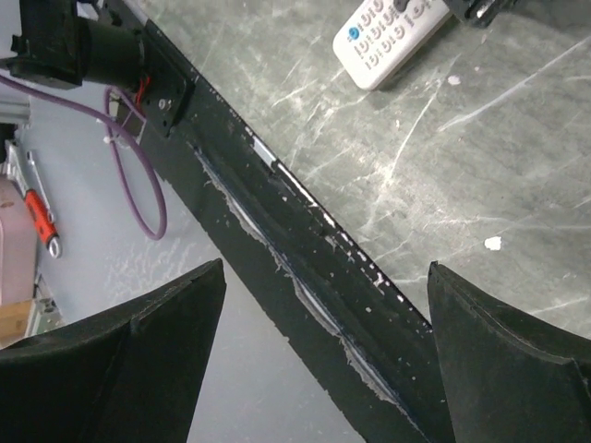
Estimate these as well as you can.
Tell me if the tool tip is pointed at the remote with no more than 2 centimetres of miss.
Nope

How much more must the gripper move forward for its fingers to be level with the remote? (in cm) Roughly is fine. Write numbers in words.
Seventeen centimetres

